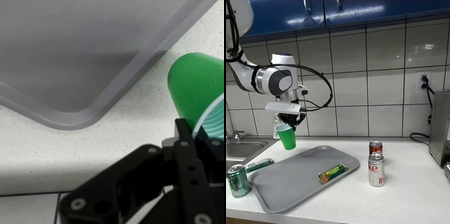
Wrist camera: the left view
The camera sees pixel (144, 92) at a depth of 0.325 m.
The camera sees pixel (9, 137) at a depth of 0.368 m.
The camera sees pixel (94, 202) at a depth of 0.086 m.
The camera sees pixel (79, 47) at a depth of 0.280 m.
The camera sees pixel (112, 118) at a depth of 0.353 m.
